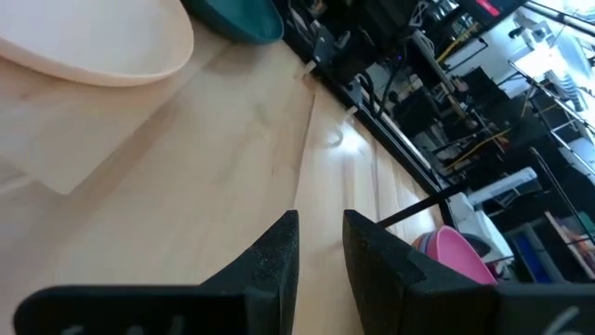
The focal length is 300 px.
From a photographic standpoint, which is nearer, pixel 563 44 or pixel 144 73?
pixel 144 73

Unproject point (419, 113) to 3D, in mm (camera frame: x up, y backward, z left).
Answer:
(700, -3801, -1569)

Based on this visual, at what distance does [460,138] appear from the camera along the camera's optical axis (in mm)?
3856

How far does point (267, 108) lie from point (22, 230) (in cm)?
24.1

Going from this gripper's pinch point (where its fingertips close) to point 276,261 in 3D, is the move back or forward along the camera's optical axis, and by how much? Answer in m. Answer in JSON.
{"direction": "back", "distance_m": 0.042}

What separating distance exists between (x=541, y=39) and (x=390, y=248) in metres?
5.263

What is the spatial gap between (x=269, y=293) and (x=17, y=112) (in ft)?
0.573

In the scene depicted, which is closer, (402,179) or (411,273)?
(411,273)

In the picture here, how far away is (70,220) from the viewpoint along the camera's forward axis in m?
0.144

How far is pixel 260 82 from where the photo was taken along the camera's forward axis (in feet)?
1.162

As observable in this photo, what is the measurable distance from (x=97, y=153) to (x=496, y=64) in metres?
5.123

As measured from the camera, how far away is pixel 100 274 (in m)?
0.142

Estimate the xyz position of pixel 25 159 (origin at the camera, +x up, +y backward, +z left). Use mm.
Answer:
(5, -144, 130)

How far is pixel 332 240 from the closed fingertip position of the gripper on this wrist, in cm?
19.6

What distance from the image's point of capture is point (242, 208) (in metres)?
0.231

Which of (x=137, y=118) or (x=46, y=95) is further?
(x=137, y=118)

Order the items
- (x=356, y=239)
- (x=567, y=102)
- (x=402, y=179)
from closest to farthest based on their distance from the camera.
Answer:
(x=356, y=239) → (x=402, y=179) → (x=567, y=102)

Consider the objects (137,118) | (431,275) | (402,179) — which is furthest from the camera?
(402,179)

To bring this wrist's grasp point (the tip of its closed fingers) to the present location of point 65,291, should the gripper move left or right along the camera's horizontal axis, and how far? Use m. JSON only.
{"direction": "left", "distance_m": 0.037}

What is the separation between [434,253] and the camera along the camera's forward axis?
20.8 centimetres

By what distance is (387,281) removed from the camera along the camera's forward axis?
67mm

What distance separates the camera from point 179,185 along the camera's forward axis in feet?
0.655

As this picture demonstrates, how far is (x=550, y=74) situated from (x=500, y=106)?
0.671m

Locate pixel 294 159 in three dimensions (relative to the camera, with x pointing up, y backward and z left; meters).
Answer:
(0.010, -0.321, 0.002)

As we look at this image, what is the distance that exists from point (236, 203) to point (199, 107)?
8.9 centimetres

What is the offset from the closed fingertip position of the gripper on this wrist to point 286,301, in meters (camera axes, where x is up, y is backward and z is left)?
(-0.014, 0.037, 0.013)

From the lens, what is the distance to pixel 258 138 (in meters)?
0.293
